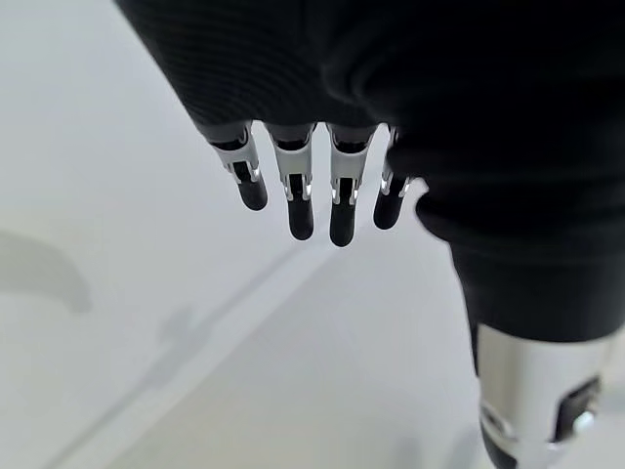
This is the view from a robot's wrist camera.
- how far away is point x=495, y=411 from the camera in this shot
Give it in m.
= 0.089
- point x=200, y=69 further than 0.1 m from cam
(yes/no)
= No
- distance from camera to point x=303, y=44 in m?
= 0.061
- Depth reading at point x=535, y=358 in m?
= 0.074
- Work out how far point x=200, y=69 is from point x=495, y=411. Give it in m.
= 0.120
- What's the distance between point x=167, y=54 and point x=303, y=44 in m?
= 0.032
